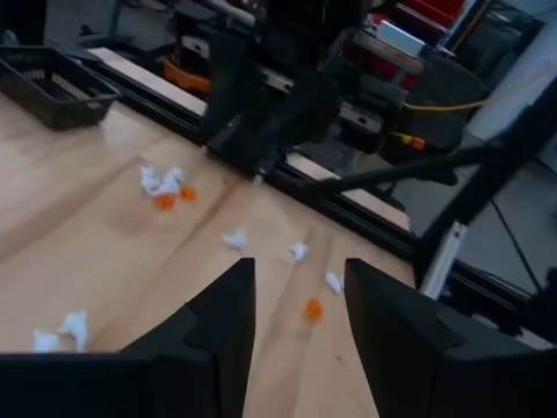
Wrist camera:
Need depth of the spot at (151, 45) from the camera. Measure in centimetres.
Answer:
329.8 centimetres
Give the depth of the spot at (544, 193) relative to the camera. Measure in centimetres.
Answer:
518.8 centimetres
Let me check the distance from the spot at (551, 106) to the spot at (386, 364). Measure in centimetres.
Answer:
57.6 centimetres
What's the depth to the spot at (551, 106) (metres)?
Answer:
0.508 metres
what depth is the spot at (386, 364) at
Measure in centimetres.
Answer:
7.8 centimetres
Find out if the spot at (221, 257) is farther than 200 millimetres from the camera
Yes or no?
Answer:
Yes
